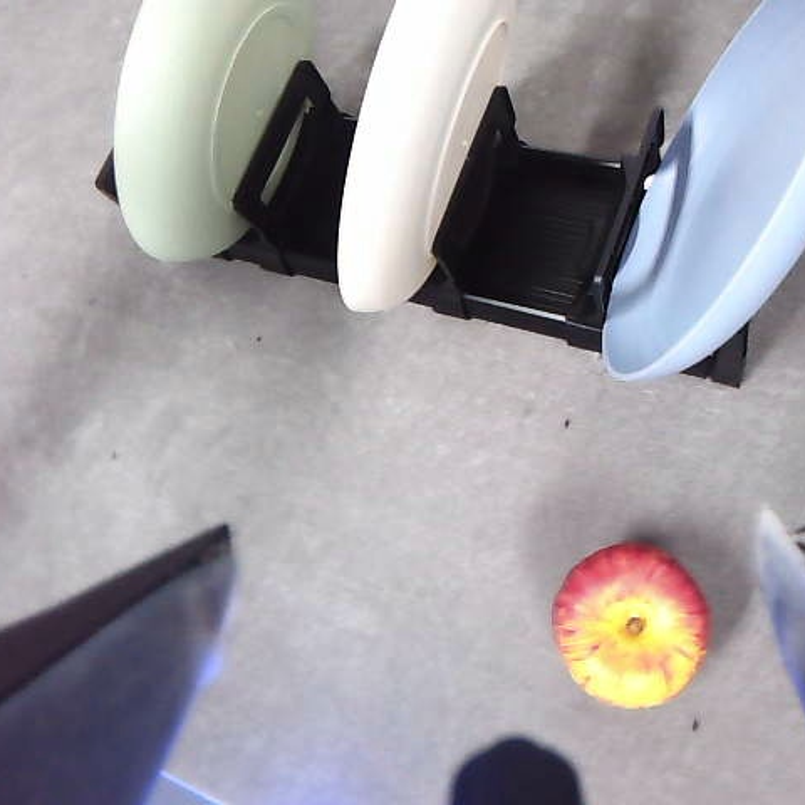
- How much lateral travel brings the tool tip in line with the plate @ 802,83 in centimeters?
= 11.9 right
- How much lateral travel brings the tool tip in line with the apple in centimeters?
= 5.5 right
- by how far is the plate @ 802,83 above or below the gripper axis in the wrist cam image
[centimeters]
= 8.1 up
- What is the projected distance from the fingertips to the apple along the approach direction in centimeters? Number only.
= 15.8
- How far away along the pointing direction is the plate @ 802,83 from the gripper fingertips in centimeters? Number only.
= 21.3
